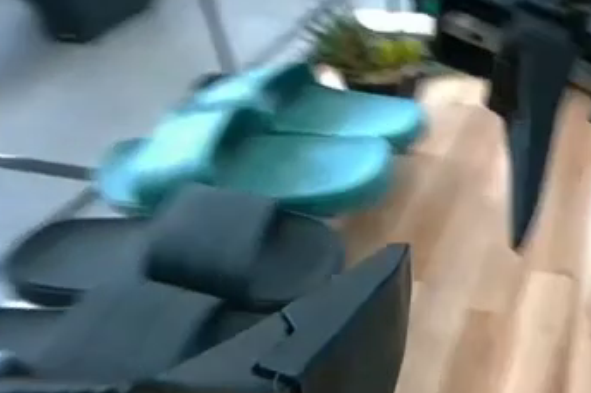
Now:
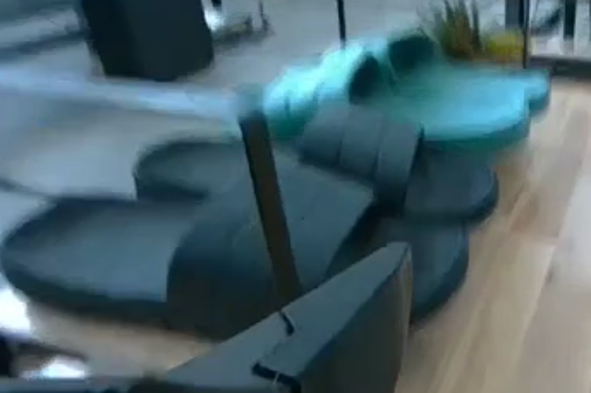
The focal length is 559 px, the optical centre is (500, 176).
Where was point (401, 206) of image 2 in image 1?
[245, 298]
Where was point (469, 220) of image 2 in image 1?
hidden
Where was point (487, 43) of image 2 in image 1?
[374, 58]
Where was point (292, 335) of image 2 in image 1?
on the gripper
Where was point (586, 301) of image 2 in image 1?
[434, 350]
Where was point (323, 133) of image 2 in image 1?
[171, 234]
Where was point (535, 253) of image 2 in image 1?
hidden
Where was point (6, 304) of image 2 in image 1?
out of view
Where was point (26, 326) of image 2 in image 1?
out of view
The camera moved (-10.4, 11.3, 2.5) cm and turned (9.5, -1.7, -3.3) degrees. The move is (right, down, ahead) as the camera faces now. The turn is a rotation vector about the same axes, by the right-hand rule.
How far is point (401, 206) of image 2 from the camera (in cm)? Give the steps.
Same point in image 1: (245, 298)
Lens distortion: small
Without the rotation = (245, 298) rotated by (-9.5, 1.7, 3.3) degrees = (243, 382)
Shift in y = 382 − 206 = 176 px
Pixels from centre = 382 − 176 = 206 px
Depth = (focal length × move down − pixels from centre × move ahead) / shift = (559 × 11.3 − 206 × 2.5) / 176 = (6316.7 − 515) / 176 = 5801.7 / 176 = 33.0 cm
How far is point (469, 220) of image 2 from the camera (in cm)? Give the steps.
Same point in image 1: hidden, so can't triangulate
Depth ≈ 34.0 cm
